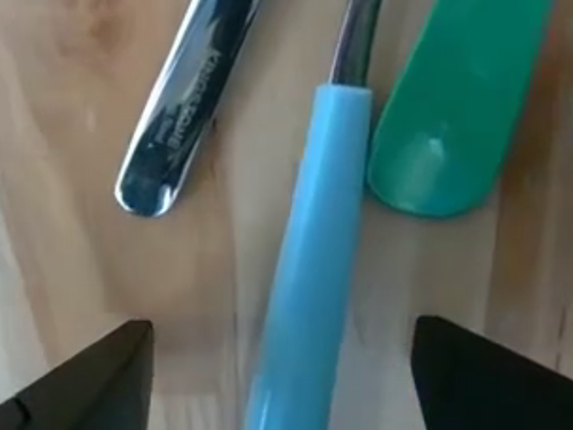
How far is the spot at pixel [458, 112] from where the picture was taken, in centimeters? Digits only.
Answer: 9
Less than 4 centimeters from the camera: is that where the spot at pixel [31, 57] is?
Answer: Nope.
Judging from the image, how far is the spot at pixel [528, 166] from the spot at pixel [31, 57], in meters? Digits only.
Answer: 0.08
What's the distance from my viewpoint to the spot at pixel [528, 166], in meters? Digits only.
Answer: 0.10
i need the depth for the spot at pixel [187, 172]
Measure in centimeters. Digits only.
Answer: 10
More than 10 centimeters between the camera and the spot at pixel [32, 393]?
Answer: Nope.
